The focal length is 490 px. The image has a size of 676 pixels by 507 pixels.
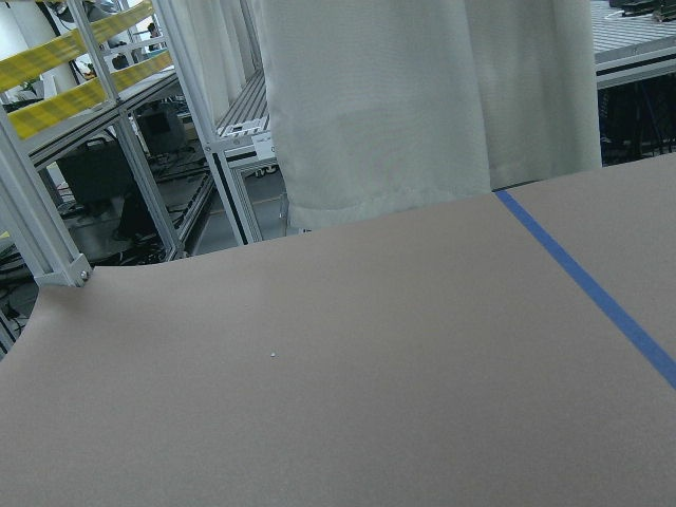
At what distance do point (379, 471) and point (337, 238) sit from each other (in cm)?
24.0

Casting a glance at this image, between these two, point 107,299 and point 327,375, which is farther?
point 107,299

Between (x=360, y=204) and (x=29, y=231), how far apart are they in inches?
27.59

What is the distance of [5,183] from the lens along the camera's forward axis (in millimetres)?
383

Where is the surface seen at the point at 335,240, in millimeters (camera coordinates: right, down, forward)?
(-2, -13, 427)

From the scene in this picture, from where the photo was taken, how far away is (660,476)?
18.8cm

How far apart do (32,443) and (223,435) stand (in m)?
0.123

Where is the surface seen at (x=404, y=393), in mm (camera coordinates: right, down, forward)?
(34, 72, 256)

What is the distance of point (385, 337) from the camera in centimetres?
30.0

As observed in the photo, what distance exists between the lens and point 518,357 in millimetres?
260

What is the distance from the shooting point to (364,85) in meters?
0.927

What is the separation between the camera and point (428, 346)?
283 mm

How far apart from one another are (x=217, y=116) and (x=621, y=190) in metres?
0.962

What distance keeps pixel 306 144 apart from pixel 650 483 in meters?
0.849

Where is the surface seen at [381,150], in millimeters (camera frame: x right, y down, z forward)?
(88, -211, 987)

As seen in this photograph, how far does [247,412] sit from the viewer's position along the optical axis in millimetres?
270

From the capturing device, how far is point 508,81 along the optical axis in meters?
0.932

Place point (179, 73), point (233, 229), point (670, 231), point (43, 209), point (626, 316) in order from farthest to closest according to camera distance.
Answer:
point (233, 229) → point (179, 73) → point (43, 209) → point (670, 231) → point (626, 316)

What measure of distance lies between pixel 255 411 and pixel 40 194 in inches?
10.96

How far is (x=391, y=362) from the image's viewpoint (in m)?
0.279

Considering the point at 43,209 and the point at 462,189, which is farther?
the point at 462,189

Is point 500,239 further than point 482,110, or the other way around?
point 482,110

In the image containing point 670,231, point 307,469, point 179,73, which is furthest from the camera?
point 179,73
